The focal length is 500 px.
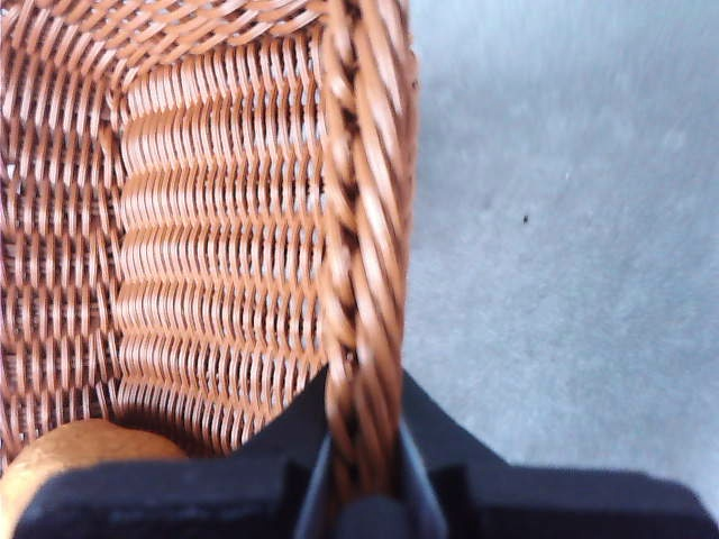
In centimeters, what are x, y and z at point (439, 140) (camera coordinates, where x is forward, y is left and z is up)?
(32.7, -4.6, 8.2)

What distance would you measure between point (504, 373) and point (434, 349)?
0.138ft

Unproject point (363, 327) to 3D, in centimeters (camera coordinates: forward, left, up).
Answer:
(9.0, 0.1, -1.1)

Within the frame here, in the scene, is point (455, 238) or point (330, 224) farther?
point (455, 238)

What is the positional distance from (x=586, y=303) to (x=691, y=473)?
9.1 cm

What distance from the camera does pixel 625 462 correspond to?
0.816 ft

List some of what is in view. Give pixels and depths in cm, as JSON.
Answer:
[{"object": "potato", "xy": [69, 455], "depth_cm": 19.1}]

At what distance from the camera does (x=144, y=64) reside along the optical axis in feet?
0.71

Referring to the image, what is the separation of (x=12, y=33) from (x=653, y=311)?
0.32 m

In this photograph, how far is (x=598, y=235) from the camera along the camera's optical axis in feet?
0.91

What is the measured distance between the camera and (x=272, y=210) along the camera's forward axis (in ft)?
0.60

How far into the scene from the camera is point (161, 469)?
5.7 centimetres

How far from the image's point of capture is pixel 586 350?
267 millimetres

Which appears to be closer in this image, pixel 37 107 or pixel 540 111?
pixel 37 107

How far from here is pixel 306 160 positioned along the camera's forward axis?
177 millimetres

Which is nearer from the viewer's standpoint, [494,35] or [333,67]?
[333,67]

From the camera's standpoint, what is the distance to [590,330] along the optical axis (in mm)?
268

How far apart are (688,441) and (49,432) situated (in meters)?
0.28
